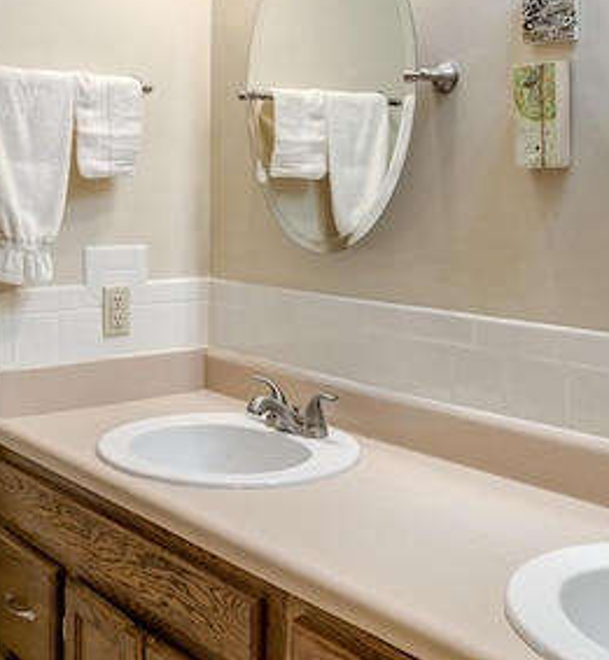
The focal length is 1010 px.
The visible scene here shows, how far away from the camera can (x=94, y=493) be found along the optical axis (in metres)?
1.64

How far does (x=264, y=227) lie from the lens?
2155 millimetres

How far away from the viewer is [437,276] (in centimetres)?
179

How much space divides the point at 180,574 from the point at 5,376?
70 centimetres

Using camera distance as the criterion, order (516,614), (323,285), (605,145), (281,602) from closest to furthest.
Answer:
1. (516,614)
2. (281,602)
3. (605,145)
4. (323,285)

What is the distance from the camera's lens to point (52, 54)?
199 cm

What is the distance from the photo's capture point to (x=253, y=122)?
2.12 meters

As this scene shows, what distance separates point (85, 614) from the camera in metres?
1.68

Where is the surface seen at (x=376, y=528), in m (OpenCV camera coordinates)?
(0.09, 0.27, 1.38)

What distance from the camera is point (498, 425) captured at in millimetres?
1671

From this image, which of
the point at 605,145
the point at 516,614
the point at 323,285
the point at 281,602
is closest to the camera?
the point at 516,614

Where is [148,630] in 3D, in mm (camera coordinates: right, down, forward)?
(-243, 465, 1544)

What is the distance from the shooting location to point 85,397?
2078mm

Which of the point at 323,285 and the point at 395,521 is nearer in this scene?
the point at 395,521

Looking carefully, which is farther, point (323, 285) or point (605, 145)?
point (323, 285)

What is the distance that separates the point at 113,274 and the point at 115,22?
0.53m

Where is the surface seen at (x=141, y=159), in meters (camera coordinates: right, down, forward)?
(-0.36, -0.37, 2.16)

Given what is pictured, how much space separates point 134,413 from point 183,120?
67 centimetres

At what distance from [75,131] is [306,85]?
0.46 metres

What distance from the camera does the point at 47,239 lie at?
1.91 m

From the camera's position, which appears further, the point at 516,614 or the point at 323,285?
the point at 323,285

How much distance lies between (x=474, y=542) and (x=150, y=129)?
123 centimetres

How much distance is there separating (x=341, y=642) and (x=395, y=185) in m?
0.89
